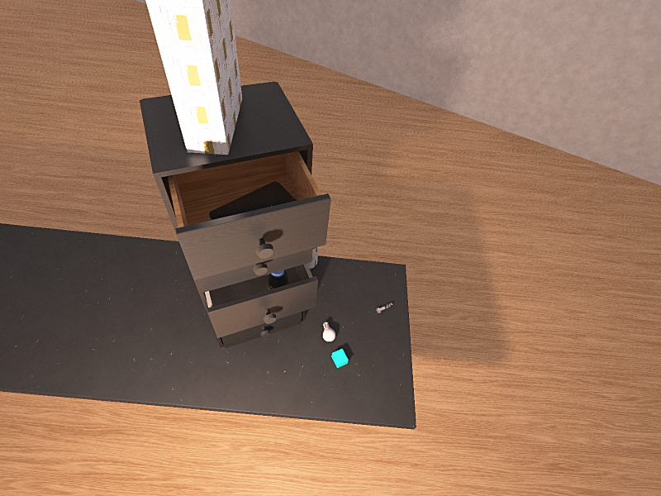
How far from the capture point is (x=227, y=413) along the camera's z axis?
5.483 ft

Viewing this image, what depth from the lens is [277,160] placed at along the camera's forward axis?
29.98 inches

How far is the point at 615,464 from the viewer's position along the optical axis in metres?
1.672

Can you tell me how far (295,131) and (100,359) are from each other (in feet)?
2.858

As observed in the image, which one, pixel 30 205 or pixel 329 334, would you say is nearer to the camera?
pixel 329 334

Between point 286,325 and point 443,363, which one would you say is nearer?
point 286,325

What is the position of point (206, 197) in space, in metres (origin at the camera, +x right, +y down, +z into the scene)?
(-0.238, -0.098, 0.728)

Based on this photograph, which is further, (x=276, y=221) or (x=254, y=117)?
(x=254, y=117)

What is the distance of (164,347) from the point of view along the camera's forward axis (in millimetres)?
1091

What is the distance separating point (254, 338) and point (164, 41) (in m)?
0.828

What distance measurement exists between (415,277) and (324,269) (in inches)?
40.78

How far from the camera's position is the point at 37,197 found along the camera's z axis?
2.335 m

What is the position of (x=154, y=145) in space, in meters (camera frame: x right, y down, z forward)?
(-0.286, -0.165, 0.612)

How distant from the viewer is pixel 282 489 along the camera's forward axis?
1.516 metres

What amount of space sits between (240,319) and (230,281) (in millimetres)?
101

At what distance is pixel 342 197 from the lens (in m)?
2.544

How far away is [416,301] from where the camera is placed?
6.880 feet
